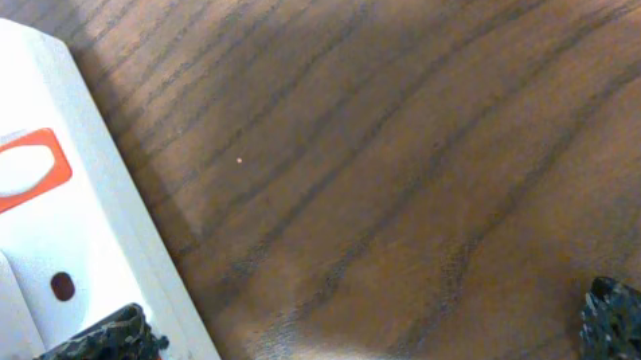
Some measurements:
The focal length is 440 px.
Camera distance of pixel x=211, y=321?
Around 12.1 centimetres.
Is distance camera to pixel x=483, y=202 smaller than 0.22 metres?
Yes.
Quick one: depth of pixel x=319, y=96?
Around 11.8 centimetres.
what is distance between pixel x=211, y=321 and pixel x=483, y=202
Around 7.9 centimetres.
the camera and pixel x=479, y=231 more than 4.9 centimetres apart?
Yes.
